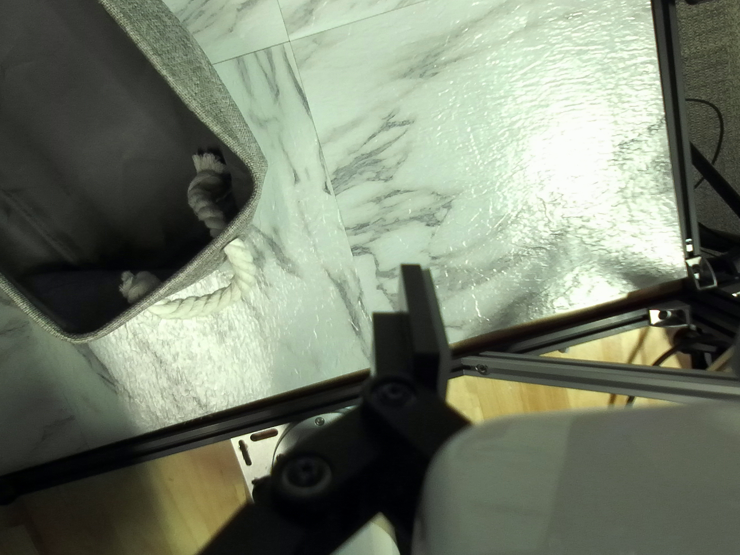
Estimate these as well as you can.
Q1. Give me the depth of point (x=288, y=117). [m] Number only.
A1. 0.49

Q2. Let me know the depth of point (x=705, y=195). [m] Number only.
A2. 1.51

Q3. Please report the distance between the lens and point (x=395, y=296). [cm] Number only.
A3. 54

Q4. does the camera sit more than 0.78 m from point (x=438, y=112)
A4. no

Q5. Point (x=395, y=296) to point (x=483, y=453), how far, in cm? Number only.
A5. 46

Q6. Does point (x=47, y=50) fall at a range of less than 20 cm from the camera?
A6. no

